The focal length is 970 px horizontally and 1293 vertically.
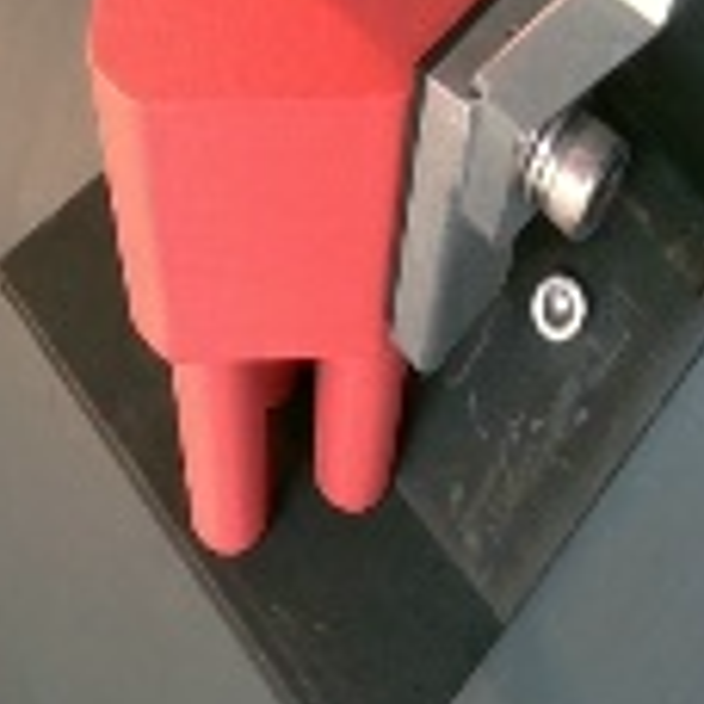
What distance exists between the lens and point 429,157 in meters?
0.112

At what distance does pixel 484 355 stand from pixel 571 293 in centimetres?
2.2

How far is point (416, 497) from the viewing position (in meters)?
0.204

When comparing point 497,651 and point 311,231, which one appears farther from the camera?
point 497,651

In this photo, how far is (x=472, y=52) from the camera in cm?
10.7

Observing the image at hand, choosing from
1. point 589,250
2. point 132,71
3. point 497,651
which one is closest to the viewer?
point 132,71

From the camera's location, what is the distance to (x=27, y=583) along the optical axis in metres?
0.266

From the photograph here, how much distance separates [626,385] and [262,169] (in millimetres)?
92

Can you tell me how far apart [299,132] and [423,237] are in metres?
0.018

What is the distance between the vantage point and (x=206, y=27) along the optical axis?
0.116 m

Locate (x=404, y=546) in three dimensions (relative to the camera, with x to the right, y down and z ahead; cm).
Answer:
(1.0, 3.0, 20.2)

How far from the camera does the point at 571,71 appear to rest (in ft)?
0.324

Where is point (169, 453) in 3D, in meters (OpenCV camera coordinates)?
(-0.039, 0.016, 0.201)

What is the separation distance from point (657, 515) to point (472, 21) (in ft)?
0.326

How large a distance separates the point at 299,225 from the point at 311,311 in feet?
0.049

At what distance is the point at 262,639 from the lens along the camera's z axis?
189 mm

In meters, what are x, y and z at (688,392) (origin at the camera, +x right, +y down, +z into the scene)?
(0.062, 0.006, 0.186)

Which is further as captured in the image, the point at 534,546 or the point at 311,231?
the point at 534,546

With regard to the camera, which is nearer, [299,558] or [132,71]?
[132,71]

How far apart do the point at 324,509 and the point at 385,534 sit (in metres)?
0.013

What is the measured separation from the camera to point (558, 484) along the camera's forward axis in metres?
0.191

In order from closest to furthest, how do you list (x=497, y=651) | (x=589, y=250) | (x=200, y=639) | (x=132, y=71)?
(x=132, y=71)
(x=589, y=250)
(x=497, y=651)
(x=200, y=639)

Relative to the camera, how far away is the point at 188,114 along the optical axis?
112mm
